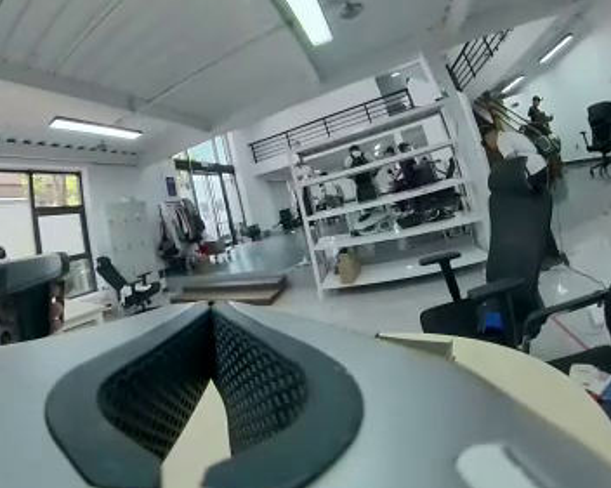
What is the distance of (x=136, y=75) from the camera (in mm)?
1885

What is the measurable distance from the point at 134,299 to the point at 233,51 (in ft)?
10.961

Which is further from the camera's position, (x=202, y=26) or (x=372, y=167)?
(x=372, y=167)

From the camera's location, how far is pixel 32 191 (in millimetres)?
2495

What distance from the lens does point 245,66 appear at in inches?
97.71

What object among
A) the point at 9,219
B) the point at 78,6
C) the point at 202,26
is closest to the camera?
the point at 78,6

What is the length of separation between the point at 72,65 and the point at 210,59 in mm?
1411

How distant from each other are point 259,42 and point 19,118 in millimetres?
2983

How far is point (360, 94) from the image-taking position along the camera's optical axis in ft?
27.057

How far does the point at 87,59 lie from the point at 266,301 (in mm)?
3429

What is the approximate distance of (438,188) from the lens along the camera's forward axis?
9.589 feet

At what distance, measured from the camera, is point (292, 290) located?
3.829 meters

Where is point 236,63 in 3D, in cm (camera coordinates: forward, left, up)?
(235.8, 64.0, 195.2)

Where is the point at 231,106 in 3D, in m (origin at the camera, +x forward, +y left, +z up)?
(3.491, 1.026, 2.056)

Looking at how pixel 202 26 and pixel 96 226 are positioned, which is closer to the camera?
pixel 202 26

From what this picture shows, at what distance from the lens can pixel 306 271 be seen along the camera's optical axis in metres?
4.311

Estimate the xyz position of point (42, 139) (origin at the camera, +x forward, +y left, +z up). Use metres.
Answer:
(2.256, 3.640, 1.312)

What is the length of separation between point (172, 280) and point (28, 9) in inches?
181.57

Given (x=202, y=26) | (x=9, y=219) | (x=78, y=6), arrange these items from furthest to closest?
1. (x=9, y=219)
2. (x=202, y=26)
3. (x=78, y=6)

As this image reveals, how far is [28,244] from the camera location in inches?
99.68

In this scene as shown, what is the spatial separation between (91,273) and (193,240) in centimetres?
225.5

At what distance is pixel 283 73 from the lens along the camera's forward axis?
2.944m
